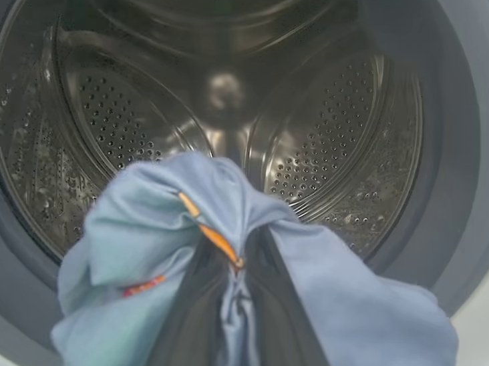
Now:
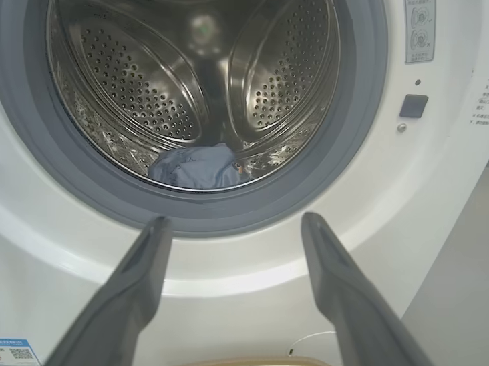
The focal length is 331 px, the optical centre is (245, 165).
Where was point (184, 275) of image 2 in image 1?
out of view
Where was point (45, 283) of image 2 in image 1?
out of view
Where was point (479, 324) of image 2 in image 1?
out of view
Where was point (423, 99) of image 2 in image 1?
out of view
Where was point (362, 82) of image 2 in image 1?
[476, 230]
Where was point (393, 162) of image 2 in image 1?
out of view
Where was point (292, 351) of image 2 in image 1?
out of view
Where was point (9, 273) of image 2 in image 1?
out of view
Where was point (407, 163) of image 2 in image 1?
out of view
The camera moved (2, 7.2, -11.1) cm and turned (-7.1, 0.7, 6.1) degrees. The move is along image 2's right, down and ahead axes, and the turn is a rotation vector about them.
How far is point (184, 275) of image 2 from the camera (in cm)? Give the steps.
In image 1: out of view, so can't triangulate
Depth: about 38.3 cm
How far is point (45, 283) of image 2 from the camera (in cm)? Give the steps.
In image 1: out of view, so can't triangulate
Depth: about 34.5 cm
